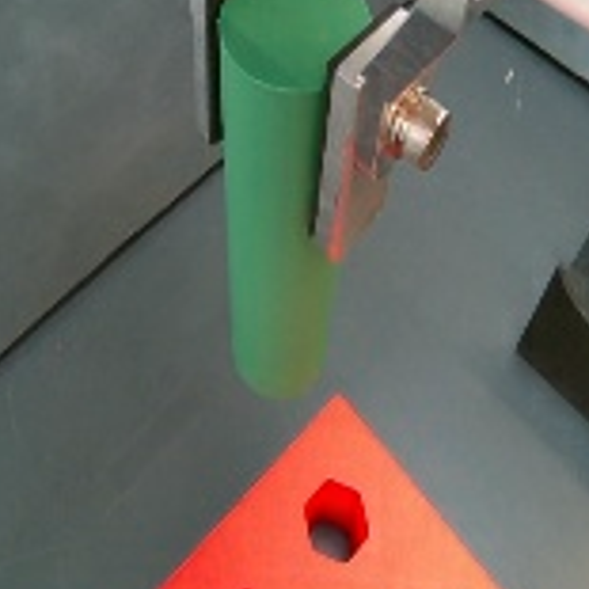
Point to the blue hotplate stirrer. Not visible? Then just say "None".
None

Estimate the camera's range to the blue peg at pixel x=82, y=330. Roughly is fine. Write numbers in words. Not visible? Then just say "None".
None

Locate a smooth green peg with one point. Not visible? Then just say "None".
x=279, y=252

